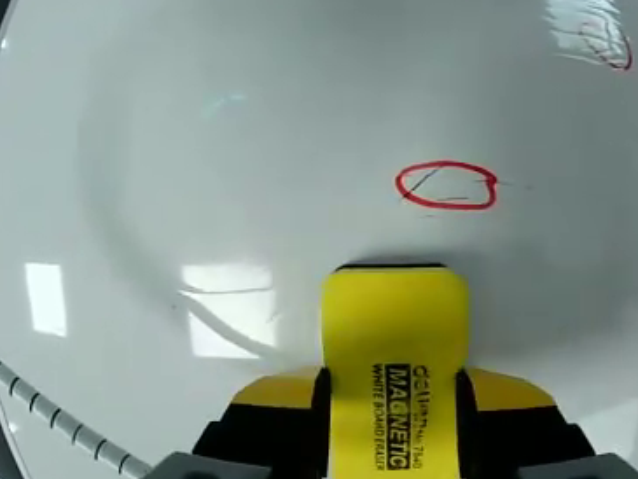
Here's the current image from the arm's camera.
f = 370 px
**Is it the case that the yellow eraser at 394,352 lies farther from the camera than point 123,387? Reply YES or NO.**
NO

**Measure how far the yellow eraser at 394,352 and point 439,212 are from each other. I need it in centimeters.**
6.2

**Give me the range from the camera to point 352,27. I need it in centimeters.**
14.3

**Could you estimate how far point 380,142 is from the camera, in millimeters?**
142

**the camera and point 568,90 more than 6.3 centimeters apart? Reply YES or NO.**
YES

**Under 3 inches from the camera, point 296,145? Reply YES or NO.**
NO

